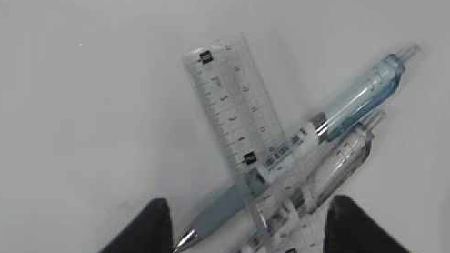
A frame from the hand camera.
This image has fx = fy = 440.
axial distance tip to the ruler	95 mm
